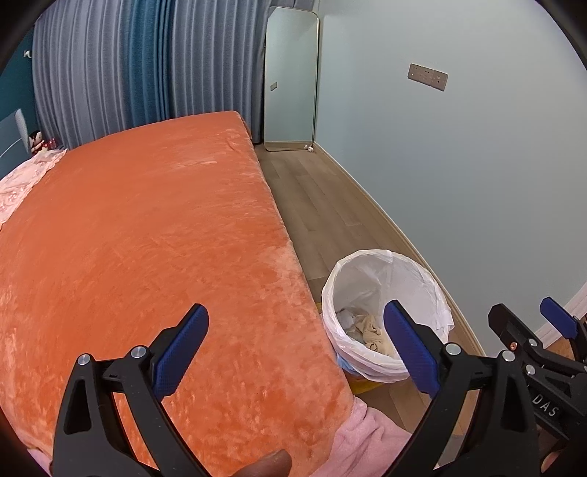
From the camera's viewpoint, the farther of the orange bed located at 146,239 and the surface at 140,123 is the surface at 140,123.
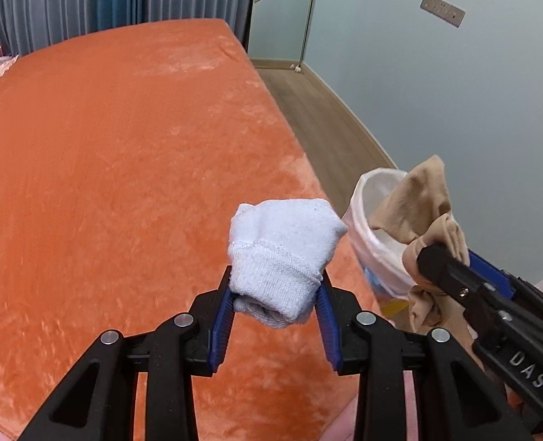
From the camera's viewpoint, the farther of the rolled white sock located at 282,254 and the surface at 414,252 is the surface at 414,252.
